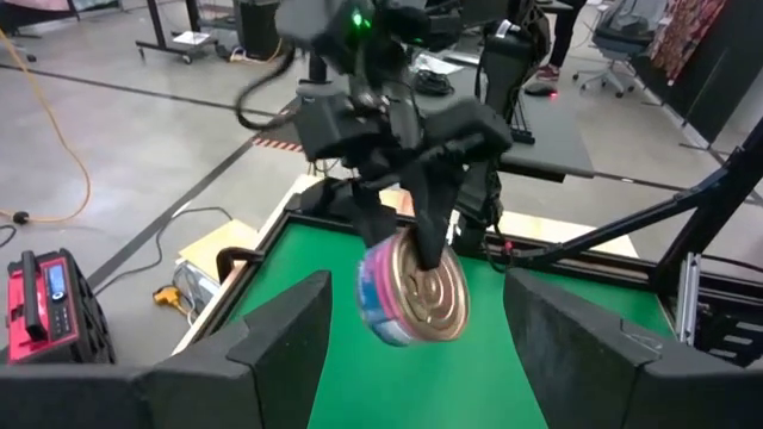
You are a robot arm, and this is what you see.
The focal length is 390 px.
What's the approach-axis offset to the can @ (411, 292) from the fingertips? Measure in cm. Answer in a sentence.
The approach depth from the fingertips to the can @ (411, 292) is about 13.1 centimeters.
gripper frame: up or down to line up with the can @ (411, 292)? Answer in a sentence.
For pointing at the can @ (411, 292), the required vertical shift in the tool frame is down.
